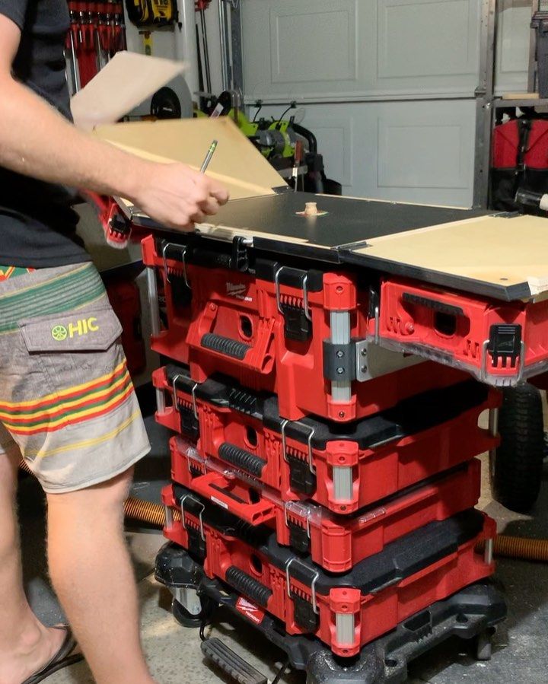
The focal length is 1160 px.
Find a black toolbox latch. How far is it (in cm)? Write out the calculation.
Pixel: (299, 464)
Edges: (288, 420), (305, 493)
Size in the image = √((305 − 288)² + (493 − 420)²) = 75 px
Actual size ≈ 14.5 cm
Distance = focal length × actual size ÷ size in the image = 1160 × 14.5 ÷ 75 = 224.3 cm
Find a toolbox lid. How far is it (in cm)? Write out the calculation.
Pixel: (325, 430)
Edges: (167, 380), (480, 405)
Size in the image = √((480 − 167)² + (405 − 380)²) = 314 px
Actual size ≈ 62.2 cm
Distance = focal length × actual size ÷ size in the image = 1160 × 62.2 ÷ 314 = 229.8 cm
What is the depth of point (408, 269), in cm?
193.9
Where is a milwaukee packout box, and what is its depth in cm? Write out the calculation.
Pixel: (323, 444)
Edges: (156, 417), (491, 447)
Size in the image = √((491 − 156)² + (447 − 417)²) = 336 px
Actual size ≈ 67.1 cm
Distance = focal length × actual size ÷ size in the image = 1160 × 67.1 ÷ 336 = 231.7 cm
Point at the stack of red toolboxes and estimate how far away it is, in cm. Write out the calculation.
Pixel: (310, 446)
Edges: (158, 240), (417, 614)
Size in the image = √((417 − 158)² + (614 − 240)²) = 455 px
Actual size ≈ 91.2 cm
Distance = focal length × actual size ÷ size in the image = 1160 × 91.2 ÷ 455 = 232.5 cm
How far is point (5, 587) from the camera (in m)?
2.372
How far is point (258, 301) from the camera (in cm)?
225.5
